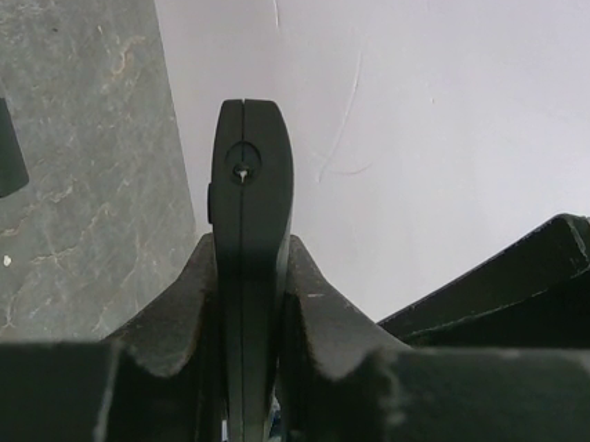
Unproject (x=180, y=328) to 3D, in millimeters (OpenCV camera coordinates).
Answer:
(-18, 17, 87)

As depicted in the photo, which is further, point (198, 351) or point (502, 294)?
point (502, 294)

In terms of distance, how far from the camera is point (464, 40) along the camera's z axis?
0.769 m

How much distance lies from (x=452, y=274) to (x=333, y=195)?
0.218 metres

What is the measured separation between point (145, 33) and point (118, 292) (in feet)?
1.163

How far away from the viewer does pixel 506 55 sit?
30.40 inches

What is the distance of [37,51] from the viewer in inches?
14.93

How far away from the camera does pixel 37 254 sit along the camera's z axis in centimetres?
35.0

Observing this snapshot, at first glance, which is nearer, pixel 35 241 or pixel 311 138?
pixel 35 241

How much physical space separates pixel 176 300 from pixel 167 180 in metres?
0.593

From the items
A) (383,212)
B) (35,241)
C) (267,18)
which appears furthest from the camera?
(383,212)

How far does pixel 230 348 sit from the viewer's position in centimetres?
10.2

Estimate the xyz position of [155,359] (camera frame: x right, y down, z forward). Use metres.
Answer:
(-0.018, 0.018, 0.071)

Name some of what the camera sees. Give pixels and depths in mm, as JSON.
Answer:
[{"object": "slim black remote control", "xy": [252, 158], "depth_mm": 92}]

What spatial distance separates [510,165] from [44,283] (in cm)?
67.1

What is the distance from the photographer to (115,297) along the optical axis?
0.466m

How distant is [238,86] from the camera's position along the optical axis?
0.777 m

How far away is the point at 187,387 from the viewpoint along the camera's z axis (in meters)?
0.065
